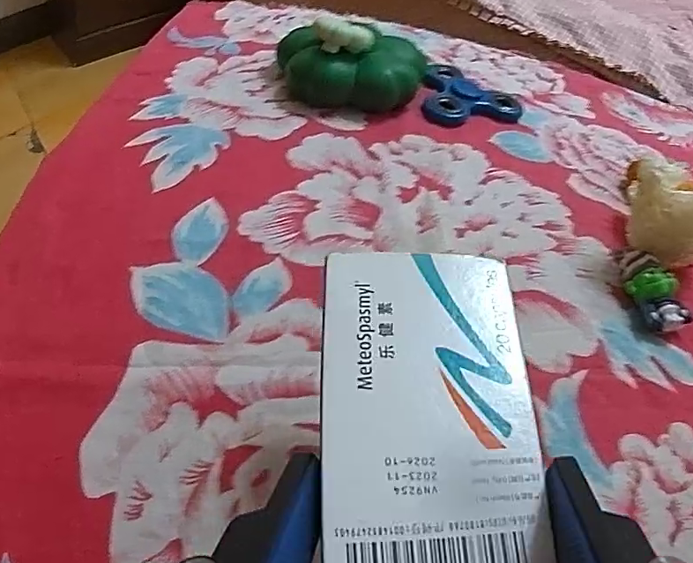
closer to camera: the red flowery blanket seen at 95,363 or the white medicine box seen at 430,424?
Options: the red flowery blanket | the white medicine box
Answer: the white medicine box
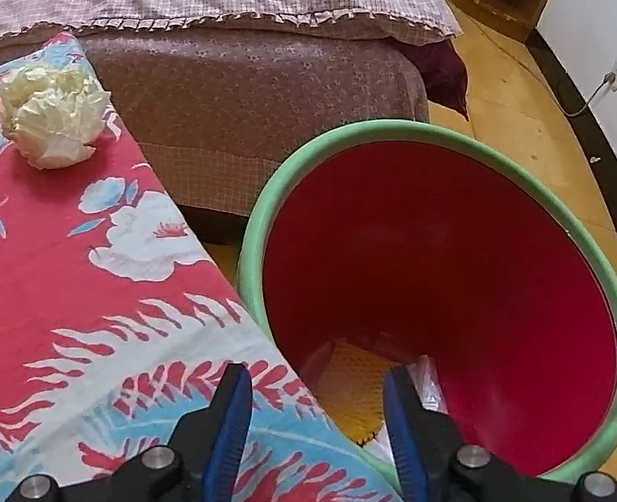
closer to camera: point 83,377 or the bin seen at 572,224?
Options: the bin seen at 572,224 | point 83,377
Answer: point 83,377
